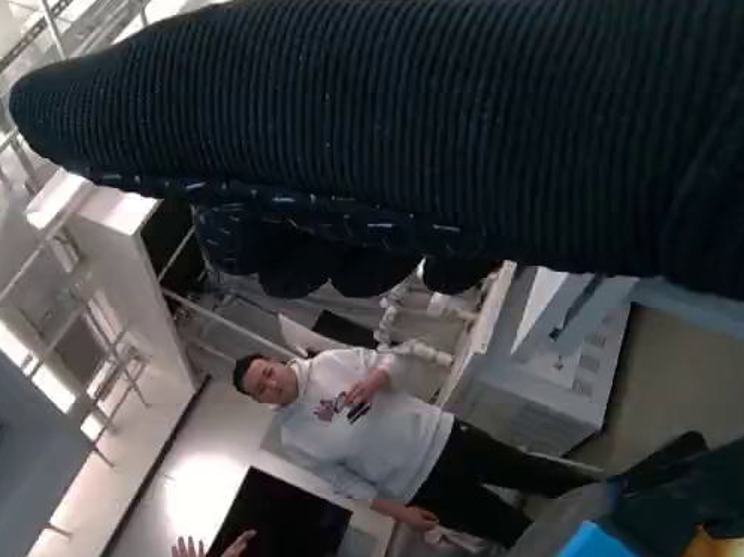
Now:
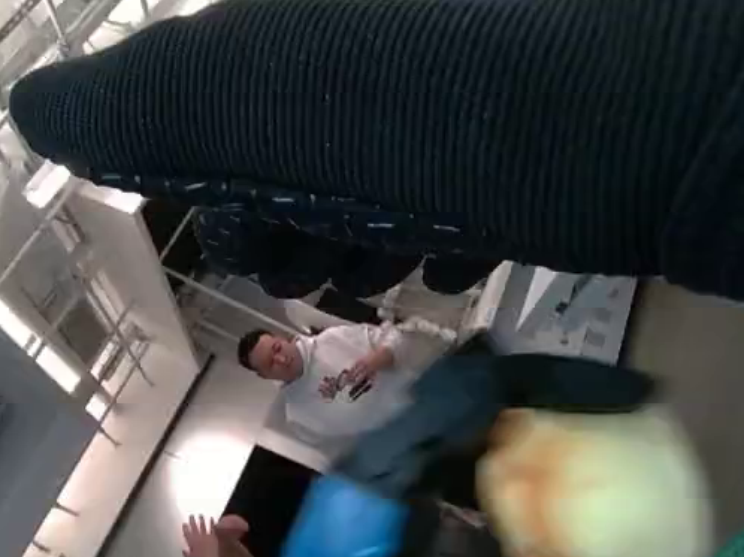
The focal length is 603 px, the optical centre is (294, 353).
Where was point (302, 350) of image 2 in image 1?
[298, 373]
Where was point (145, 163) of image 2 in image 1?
on the gripper
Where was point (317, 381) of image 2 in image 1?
[313, 404]
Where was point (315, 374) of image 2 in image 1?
[312, 396]
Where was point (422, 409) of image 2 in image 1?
moved
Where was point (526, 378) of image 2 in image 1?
moved
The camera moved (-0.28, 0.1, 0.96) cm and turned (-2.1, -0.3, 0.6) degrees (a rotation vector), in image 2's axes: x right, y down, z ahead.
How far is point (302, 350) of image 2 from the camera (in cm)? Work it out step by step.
In image 1: (298, 373)
Lens distortion: small
Corrected for the turn = (298, 373) rotated by (2.1, 0.3, -0.6) degrees = (301, 351)
Disparity in x = 301 - 302 = -1 px, too small to triangulate
Depth by eye ≈ 172.9 cm
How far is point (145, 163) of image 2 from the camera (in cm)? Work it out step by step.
In image 1: it moves with the camera, so can't triangulate
Depth by eye ≈ 11.1 cm
